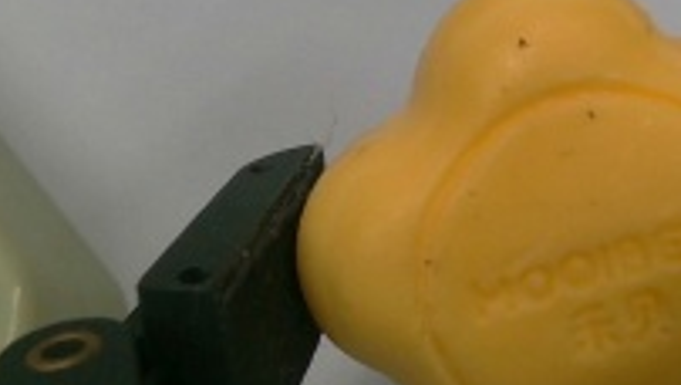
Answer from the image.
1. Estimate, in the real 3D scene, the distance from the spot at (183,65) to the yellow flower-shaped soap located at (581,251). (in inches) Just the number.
5.4
